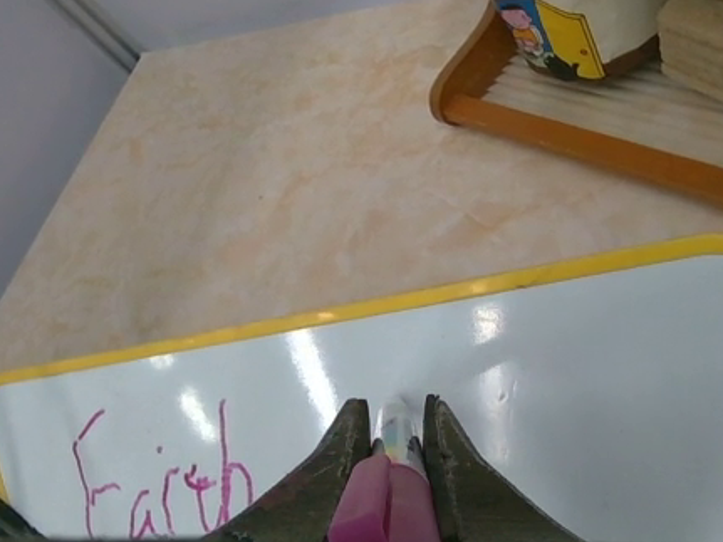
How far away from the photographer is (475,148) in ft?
1.626

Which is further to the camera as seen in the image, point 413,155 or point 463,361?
point 413,155

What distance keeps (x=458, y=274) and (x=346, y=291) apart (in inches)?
3.57

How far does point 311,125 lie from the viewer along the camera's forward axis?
61.8cm

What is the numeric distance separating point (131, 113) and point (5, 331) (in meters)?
0.287

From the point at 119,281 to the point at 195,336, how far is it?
0.424 m

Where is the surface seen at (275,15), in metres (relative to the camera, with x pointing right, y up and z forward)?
(-0.091, 0.275, 0.745)

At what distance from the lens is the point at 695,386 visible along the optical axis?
17.6 cm

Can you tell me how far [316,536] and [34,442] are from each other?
28.2 centimetres

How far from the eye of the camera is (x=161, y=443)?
27.5 cm

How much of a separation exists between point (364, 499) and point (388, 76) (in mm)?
550

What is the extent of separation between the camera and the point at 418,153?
0.526 m

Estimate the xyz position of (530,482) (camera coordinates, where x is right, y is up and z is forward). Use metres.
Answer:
(0.054, -0.067, 0.201)

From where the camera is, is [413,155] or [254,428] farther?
[413,155]

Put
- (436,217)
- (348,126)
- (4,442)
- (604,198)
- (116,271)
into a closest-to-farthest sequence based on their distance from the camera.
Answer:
(4,442), (604,198), (436,217), (348,126), (116,271)

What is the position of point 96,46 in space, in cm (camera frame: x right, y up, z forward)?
(-33.4, 28.3, 88.6)

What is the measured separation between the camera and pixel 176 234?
0.641 m

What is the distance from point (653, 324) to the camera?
7.10 inches

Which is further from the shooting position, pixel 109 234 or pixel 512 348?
pixel 109 234

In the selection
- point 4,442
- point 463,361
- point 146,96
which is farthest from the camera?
point 146,96

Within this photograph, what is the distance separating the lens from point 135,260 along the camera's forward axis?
0.655 m

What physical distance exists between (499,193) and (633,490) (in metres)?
0.301

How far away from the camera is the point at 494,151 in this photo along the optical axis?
1.593ft
